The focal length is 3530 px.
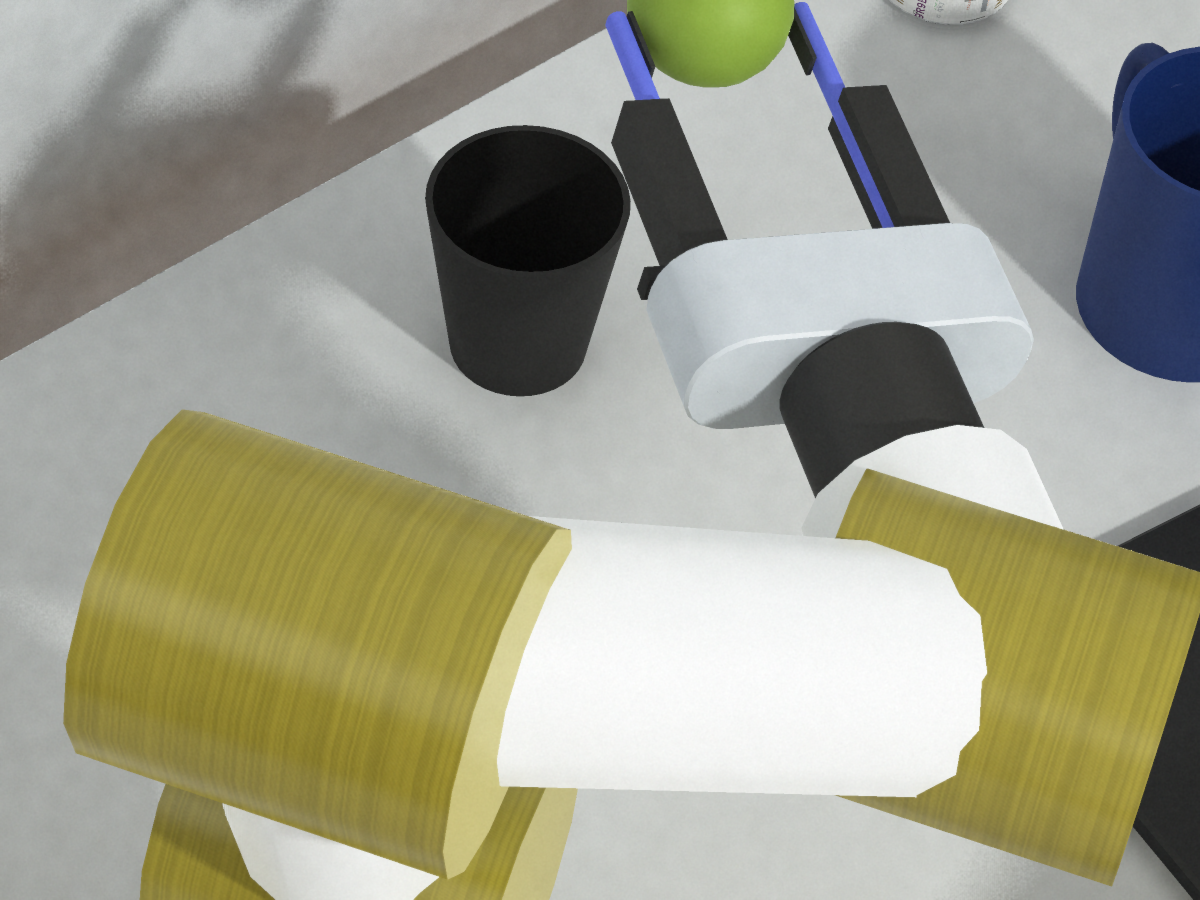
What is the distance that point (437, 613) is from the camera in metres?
0.94

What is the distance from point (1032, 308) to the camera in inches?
60.71

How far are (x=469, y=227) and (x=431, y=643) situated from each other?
564 mm

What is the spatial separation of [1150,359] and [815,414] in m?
0.39

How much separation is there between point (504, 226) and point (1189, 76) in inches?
11.72

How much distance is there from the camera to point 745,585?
103.5 centimetres

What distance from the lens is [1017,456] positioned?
114.0 cm

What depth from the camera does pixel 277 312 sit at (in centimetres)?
151.3

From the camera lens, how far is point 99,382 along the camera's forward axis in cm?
148.3

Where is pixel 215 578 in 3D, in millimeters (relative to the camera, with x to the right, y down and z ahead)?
(-104, 35, 953)

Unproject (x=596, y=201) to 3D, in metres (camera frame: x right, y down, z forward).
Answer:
(-0.001, -0.104, 1.471)

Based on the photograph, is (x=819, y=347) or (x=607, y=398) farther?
(x=607, y=398)

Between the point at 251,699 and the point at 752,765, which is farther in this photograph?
the point at 752,765

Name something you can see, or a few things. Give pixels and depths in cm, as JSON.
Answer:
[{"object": "cup", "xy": [528, 227], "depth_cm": 150.0}]

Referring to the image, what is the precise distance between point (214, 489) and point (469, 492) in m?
0.50

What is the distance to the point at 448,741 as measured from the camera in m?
0.94

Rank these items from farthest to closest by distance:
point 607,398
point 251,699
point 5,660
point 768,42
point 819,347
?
point 607,398 > point 5,660 > point 768,42 > point 819,347 > point 251,699

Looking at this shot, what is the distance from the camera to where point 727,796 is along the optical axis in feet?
4.51
